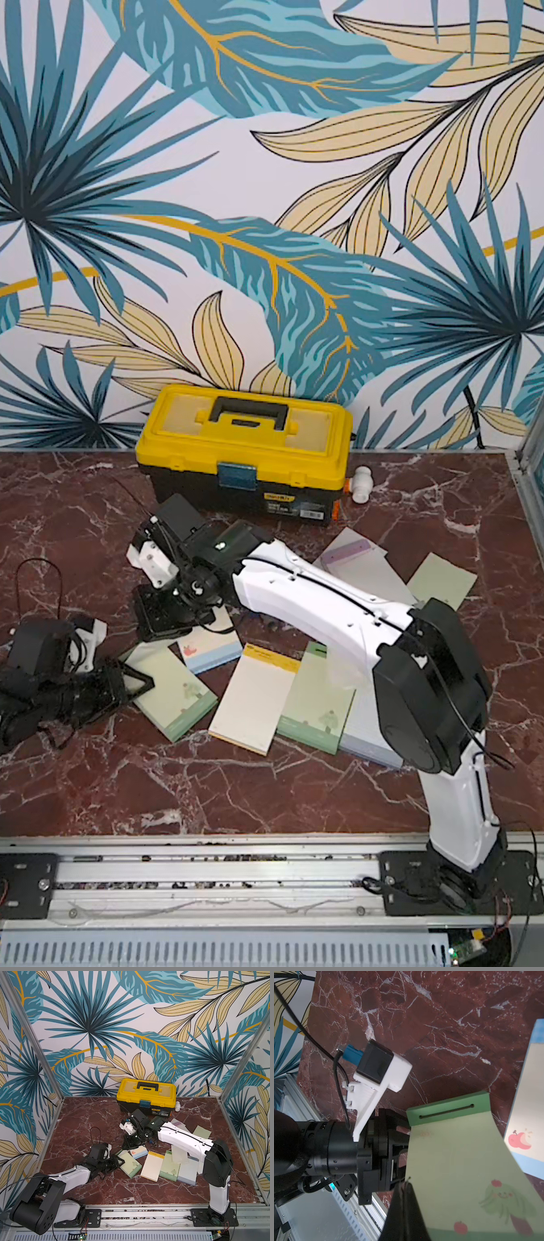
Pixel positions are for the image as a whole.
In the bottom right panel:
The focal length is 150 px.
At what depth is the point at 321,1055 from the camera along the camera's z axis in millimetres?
365

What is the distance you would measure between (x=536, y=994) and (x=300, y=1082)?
530 millimetres

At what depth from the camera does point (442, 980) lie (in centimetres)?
20.2

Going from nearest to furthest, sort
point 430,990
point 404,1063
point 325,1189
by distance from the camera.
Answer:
point 404,1063 < point 430,990 < point 325,1189

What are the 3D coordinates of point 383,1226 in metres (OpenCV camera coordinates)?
(-0.011, 0.047, 0.064)

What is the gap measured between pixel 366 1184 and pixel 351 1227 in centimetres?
32.2

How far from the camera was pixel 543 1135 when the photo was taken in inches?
6.25

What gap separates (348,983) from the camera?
28.9 cm

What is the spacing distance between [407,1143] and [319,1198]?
444mm

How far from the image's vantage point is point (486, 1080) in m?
0.190

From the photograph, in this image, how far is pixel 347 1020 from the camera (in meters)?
0.302

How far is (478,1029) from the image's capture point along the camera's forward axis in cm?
18.8

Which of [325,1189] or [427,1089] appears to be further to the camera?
[325,1189]

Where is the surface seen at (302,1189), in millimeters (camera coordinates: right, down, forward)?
(-198, 145, 275)

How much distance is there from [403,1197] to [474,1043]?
182 mm

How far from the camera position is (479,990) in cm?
18.2

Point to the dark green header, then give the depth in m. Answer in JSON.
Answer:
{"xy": [447, 1108], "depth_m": 0.178}

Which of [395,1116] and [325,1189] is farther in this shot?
[325,1189]
